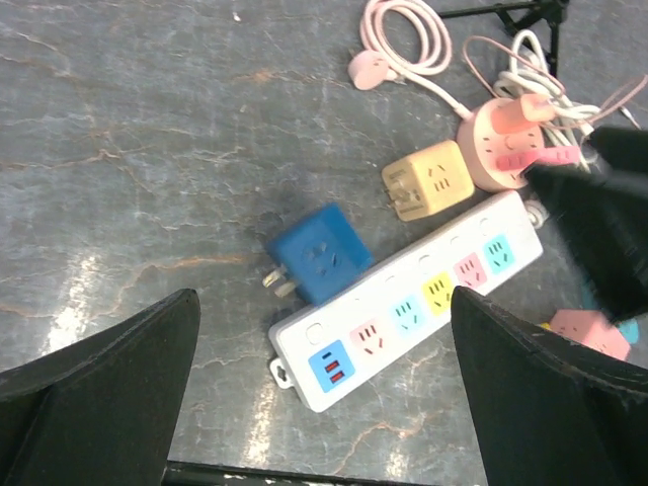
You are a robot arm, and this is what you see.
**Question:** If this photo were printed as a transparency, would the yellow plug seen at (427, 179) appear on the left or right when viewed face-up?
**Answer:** right

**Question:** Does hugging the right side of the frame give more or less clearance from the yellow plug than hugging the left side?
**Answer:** less

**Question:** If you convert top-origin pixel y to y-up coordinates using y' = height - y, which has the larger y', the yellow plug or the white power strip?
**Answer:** the yellow plug

